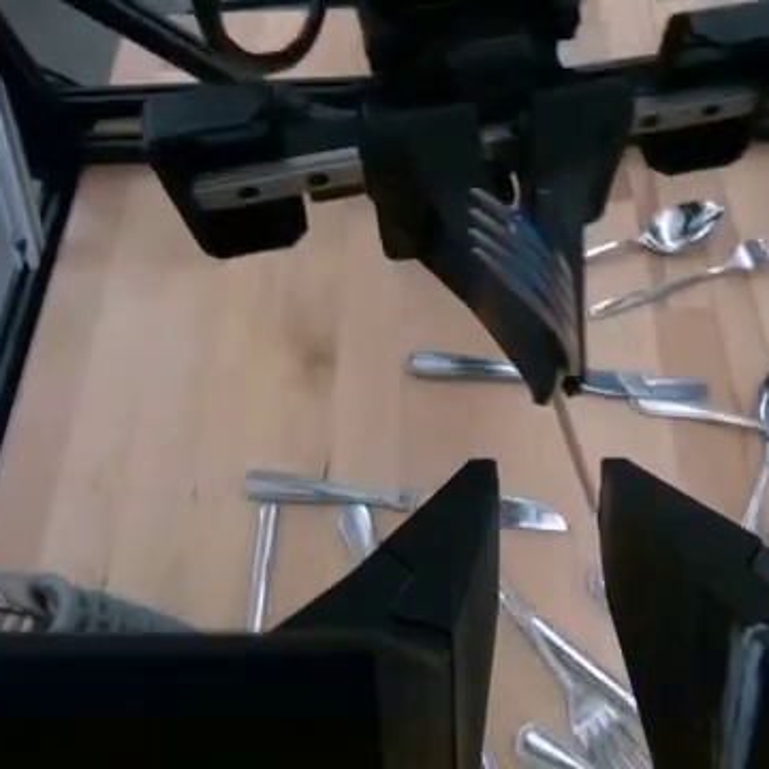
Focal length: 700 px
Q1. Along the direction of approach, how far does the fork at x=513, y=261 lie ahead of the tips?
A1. 0.084 metres

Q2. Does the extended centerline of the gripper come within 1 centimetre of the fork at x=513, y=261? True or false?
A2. false

